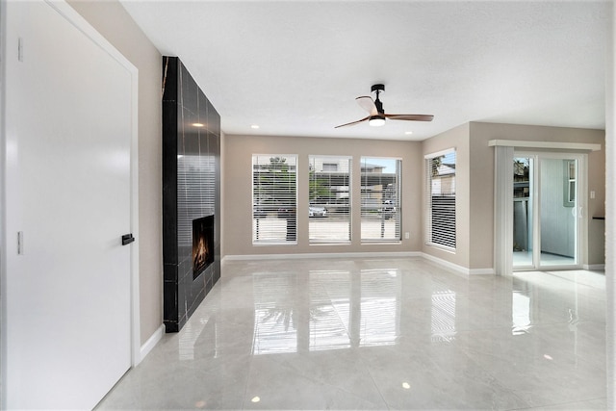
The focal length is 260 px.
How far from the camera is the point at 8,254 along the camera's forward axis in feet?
3.56

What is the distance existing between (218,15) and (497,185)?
4.87 m

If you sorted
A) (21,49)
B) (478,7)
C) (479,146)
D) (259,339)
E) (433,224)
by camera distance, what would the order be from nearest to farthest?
(21,49)
(478,7)
(259,339)
(479,146)
(433,224)

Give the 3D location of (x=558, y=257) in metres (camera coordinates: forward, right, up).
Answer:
(4.98, 4.76, -0.99)

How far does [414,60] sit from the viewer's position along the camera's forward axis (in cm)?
251

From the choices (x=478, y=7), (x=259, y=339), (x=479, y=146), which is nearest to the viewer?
(x=478, y=7)

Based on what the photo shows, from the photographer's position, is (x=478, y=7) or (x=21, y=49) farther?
(x=478, y=7)

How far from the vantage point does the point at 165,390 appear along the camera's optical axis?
1784 millimetres

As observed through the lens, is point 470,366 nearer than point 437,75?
Yes

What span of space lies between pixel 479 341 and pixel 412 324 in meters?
0.59

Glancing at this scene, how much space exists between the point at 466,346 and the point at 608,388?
1.74m

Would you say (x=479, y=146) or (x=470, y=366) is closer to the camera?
(x=470, y=366)

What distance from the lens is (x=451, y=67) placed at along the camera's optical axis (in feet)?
8.67

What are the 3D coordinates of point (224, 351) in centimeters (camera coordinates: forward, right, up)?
(223, -71, -124)

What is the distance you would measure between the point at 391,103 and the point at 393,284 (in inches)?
105

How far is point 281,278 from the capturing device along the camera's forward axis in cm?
429

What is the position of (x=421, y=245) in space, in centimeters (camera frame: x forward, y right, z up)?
(610, 263, -94)

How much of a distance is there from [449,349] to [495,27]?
104 inches

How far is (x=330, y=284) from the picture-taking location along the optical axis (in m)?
4.01

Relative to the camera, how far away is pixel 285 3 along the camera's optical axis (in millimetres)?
1794

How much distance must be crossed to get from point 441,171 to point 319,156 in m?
2.58

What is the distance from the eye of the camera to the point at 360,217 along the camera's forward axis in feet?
19.6

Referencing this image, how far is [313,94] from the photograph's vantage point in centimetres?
337
